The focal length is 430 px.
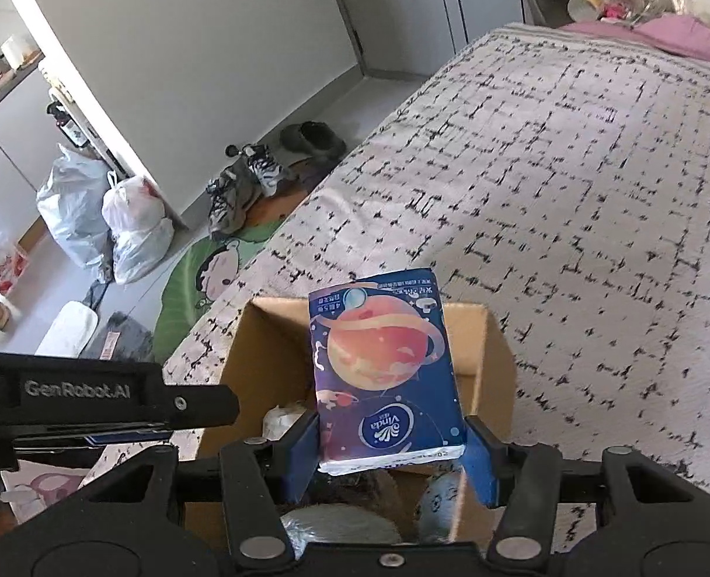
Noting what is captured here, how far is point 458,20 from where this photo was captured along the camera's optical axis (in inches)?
45.87

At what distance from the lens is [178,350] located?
0.390 meters

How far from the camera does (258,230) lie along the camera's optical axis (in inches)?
47.79

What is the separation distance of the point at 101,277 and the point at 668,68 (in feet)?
5.246

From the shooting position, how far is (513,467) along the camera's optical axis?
90 mm

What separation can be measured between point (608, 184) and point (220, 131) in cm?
124.6

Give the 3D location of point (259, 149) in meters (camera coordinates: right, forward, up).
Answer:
(-0.296, 1.272, 0.425)

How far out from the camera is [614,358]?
25.6 centimetres

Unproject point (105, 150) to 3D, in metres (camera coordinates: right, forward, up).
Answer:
(-0.843, 1.248, 0.471)

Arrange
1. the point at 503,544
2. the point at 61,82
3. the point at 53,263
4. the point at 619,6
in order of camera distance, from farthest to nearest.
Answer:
the point at 53,263
the point at 61,82
the point at 619,6
the point at 503,544

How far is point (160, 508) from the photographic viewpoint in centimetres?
6.4

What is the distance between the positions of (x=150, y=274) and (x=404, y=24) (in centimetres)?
118.4

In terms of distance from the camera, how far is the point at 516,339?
29.8 centimetres

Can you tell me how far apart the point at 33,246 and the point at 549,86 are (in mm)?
2430

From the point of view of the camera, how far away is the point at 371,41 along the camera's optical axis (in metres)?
1.474

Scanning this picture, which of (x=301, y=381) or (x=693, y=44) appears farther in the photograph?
(x=693, y=44)

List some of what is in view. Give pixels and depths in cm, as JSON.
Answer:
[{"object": "box", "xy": [495, 364], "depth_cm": 20.8}, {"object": "tissue pack", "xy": [388, 371], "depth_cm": 13.7}, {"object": "bed", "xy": [612, 177], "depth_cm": 34.9}]

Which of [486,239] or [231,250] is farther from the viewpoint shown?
[231,250]
